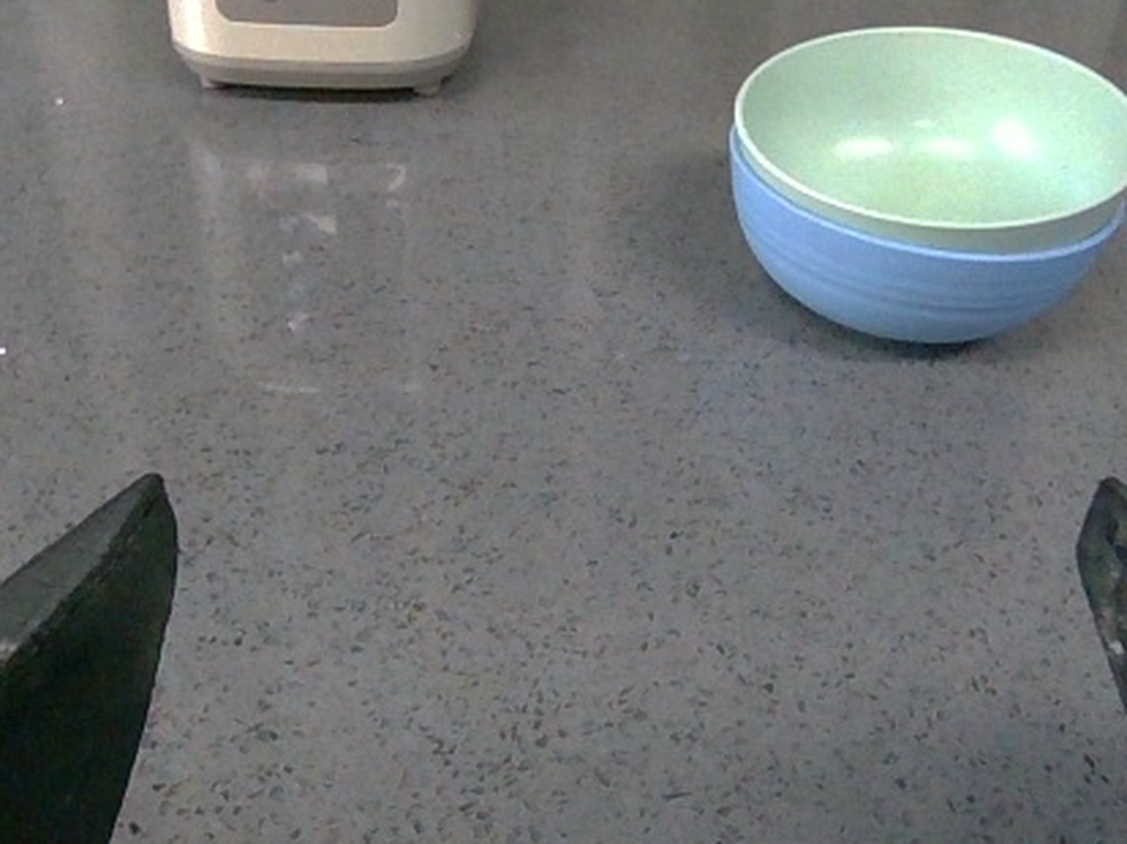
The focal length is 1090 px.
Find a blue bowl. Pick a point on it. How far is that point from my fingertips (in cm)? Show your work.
Where the fingertips would meet: at (612, 517), depth ≈ 10.2 cm
Blue bowl: at (872, 284), depth ≈ 35.2 cm
Forward = object depth - fingertip depth = 35.2 - 10.2 = 25.0 cm
Right of the fingertips ≈ 10.6 cm
Down from the fingertips ≈ -2.3 cm
Straight-line distance = √(forward² + right² + down²) = √(25.0² + 10.6² + (-2.3)²) = 27.3 cm
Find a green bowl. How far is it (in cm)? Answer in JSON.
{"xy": [943, 137], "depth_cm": 43.9}
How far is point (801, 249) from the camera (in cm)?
36.7
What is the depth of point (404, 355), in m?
0.369
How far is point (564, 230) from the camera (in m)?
0.444
